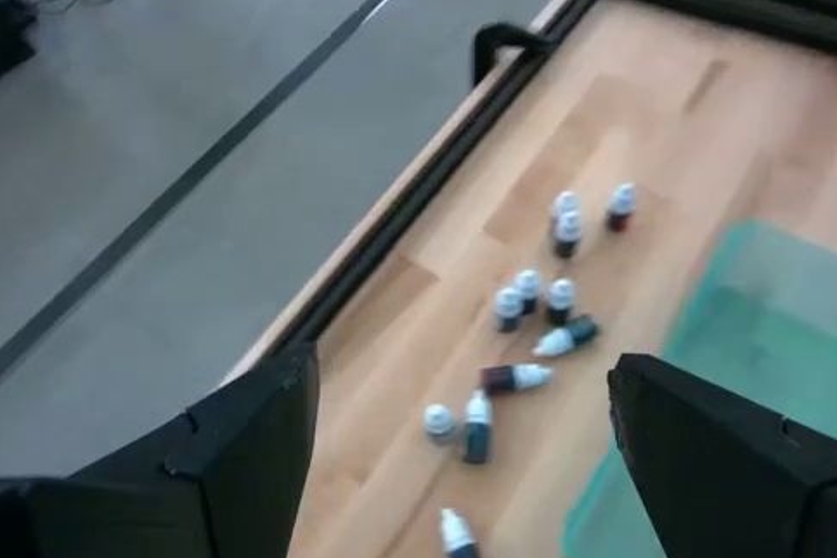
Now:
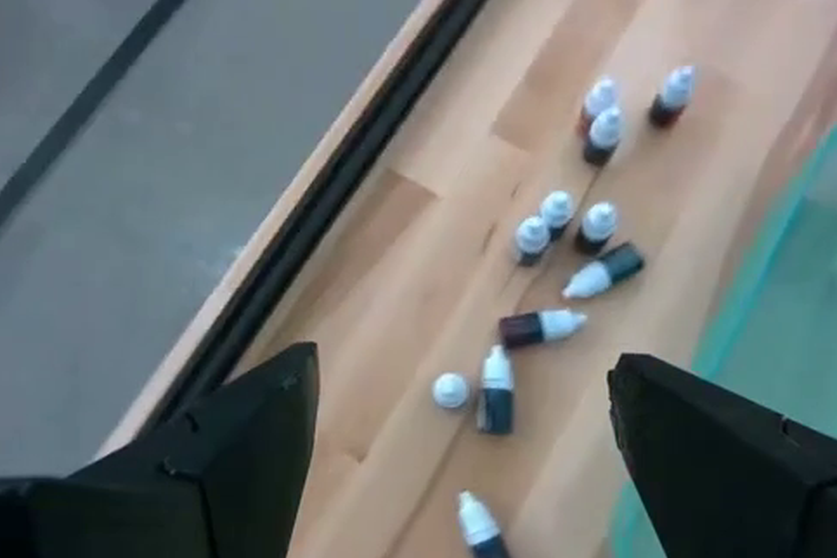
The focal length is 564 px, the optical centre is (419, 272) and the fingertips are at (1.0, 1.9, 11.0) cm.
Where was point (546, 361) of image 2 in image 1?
[519, 406]
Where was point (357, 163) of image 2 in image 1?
[376, 250]
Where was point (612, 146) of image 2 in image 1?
[574, 241]
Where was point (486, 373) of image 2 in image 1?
[469, 410]
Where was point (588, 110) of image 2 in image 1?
[554, 214]
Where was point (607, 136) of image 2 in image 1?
[568, 232]
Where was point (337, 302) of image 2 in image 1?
[351, 357]
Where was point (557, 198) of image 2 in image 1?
[527, 274]
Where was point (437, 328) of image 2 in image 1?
[432, 376]
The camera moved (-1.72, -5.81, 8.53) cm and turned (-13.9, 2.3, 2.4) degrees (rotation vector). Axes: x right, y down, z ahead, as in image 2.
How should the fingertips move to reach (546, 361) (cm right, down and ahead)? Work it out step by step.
Match in image 1: (519, 406)
Lens distortion: small
With the camera's turn undone = (519, 406) rotated by (13.9, -2.3, -2.4) degrees = (496, 263)
Shift in y = 263 - 361 = -98 px
Pixels from centre = 263 - 272 = -9 px
Depth = (focal length * move down - pixels from centre * move ahead) / shift = (564 * (-5.81) - (-9) * 8.53) / (-98) = (-3276.84 - (-76.77)) / (-98) = -3200.07 / (-98) = 32.7 cm
Right of the camera = (x - centre x) * depth / focal length = (546 - 419) * 32.7 / 564 = 7.4 cm
Down from the camera = (y - centre y) * depth / focal length = (361 - 272) * 32.7 / 564 = 5.2 cm
Offset = (right, down, depth) - fingertips = (7.4, 5.2, 32.7) - (1.0, 1.9, 11.0) = (6.4, 3.3, 21.7) cm
Between the fingers? no
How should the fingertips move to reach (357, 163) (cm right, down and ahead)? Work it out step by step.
Match in image 1: (376, 250)
Lens distortion: small
With the camera's turn undone = (376, 250) rotated by (13.9, -2.3, -2.4) degrees = (347, 111)
Shift in y = 111 - 163 = -52 px
Pixels from centre = 111 - 272 = -161 px
Depth = (focal length * move down - pixels from centre * move ahead) / shift = (564 * (-5.81) - (-161) * 8.53) / (-52) = (-3276.84 - (-1373.33)) / (-52) = -1903.51 / (-52) = 36.6 cm
Right of the camera = (x - centre x) * depth / focal length = (357 - 419) * 36.6 / 564 = -4.0 cm
Down from the camera = (y - centre y) * depth / focal length = (163 - 272) * 36.6 / 564 = -7.1 cm
Offset = (right, down, depth) - fingertips = (-4.0, -7.1, 36.6) - (1.0, 1.9, 11.0) = (-5.0, -9.0, 25.6) cm
Between the fingers? no
